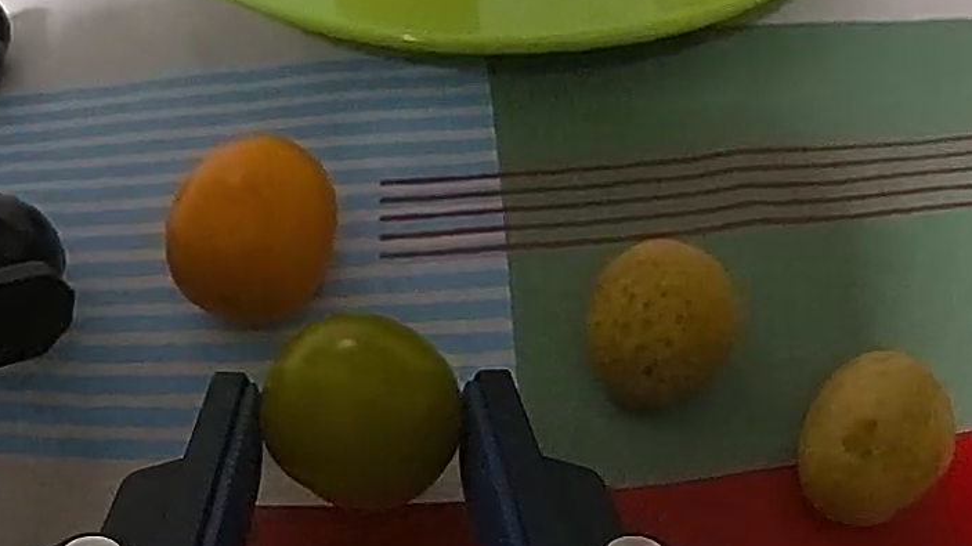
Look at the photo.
To centre the loose orange located at <249, 224> in a zoomed-in view, which direction should the image itself be dragged, right or left?
right

If y increases upward from the bottom of the image, is the y of the loose orange located at <249, 224> minus the y of the green citrus negative or positive?
positive

